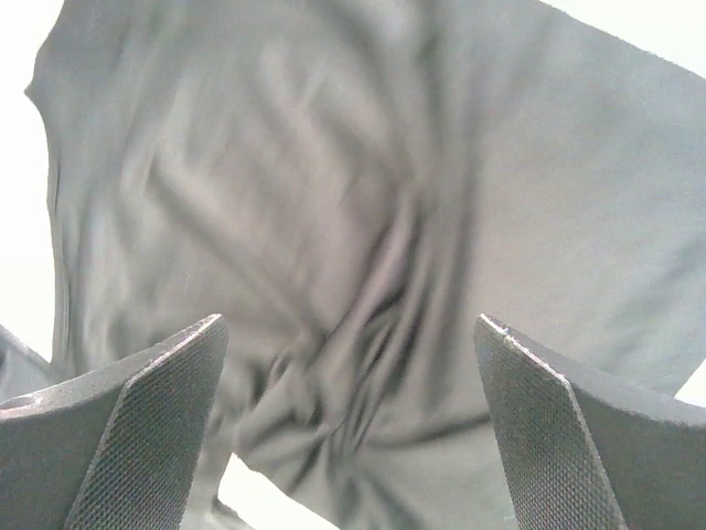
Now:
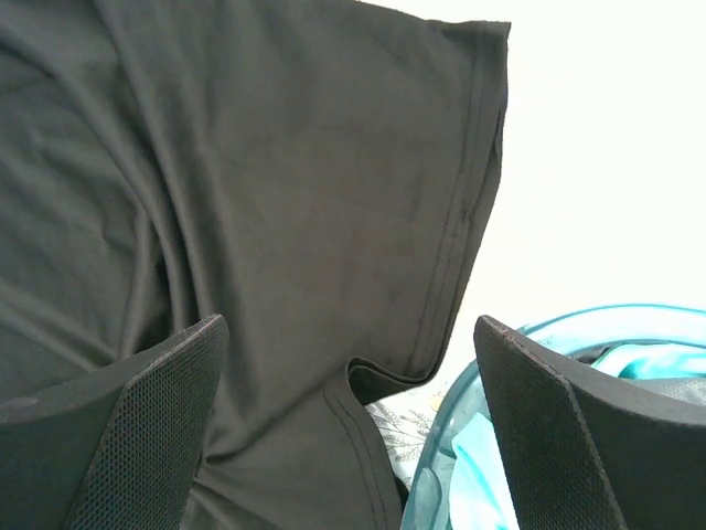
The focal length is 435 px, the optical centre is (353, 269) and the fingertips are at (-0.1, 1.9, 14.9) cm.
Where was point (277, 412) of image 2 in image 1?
[460, 418]
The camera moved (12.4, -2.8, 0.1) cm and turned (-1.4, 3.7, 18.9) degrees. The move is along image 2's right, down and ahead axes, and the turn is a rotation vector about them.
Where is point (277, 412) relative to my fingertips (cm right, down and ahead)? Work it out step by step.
In image 1: (460, 418)
Lens distortion: small
Without the rotation = (460, 418) rotated by (1.4, -3.7, -18.9) degrees = (470, 367)
Parallax in x = 470 − 277 = 193 px
Pixels from centre = 470 − 353 = 117 px
Depth = (focal length × move right − pixels from centre × move ahead) ÷ parallax = (435 × 12.4 − 117 × 0.1) ÷ 193 = (5394 − 11.7) ÷ 193 = 5382.3 ÷ 193 = 27.9 cm
Right of the camera = (x − centre x) × depth ÷ focal length = (277 − 353) × 27.9 ÷ 435 = -4.9 cm
Down from the camera = (y − centre y) × depth ÷ focal length = (412 − 269) × 27.9 ÷ 435 = 9.2 cm
From the fingertips = (right, down, depth) − fingertips = (-4.9, 9.2, 27.9) − (-0.1, 1.9, 14.9) = (-4.8, 7.3, 13.0) cm
Would the fingertips close on that exact spot? no
